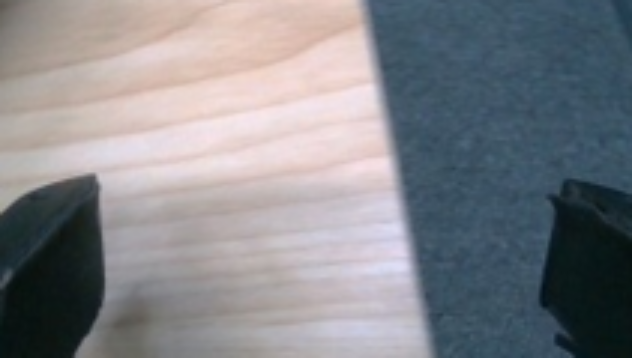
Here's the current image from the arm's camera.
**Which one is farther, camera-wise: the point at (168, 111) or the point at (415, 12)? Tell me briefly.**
My answer is the point at (415, 12).

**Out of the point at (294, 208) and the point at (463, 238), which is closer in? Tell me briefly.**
Pretty sure it's the point at (294, 208).

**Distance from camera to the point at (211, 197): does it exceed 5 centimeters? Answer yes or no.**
yes

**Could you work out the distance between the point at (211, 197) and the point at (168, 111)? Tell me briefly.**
Somewhere around 2.6 centimeters.

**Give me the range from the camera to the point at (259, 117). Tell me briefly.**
Depth: 13.6 centimeters.

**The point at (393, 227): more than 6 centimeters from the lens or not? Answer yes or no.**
yes

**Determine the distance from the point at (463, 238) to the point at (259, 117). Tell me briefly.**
It's about 70.6 centimeters.

